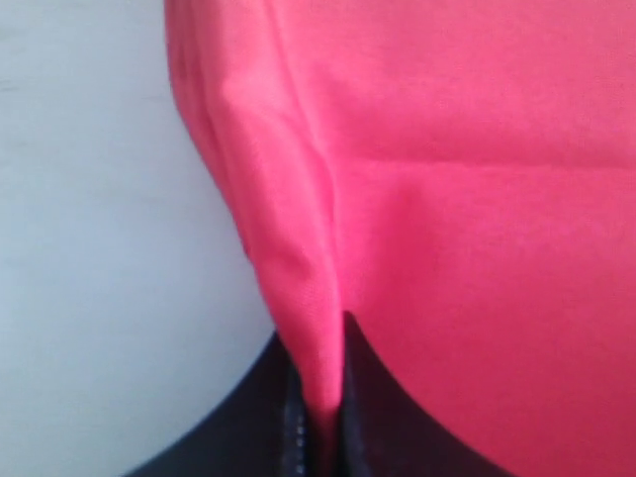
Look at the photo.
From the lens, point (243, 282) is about 5.2 inches away.
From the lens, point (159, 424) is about 5.0 inches away.
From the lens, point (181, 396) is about 5.0 inches away.
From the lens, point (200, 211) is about 5.3 inches away.
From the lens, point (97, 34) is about 5.4 inches away.
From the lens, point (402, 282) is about 5.3 inches away.
